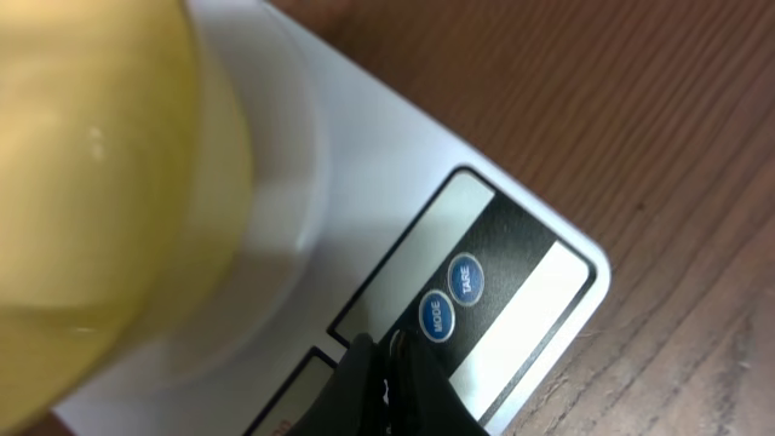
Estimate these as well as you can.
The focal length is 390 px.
> The TARE button at column 437, row 310: how long? Tell me briefly.
Looks like 0.016 m.
> So how far away from us is the TARE button at column 437, row 310 in this picture? Tell me briefly.
Approximately 0.120 m.
> How wide should I open the fingers to get around the TARE button at column 437, row 310? Answer in a sentence.
That'd be about 0.011 m.
> If I'm looking through this camera, how far away is the scale at column 402, row 240? Tell me briefly.
Maybe 0.122 m.
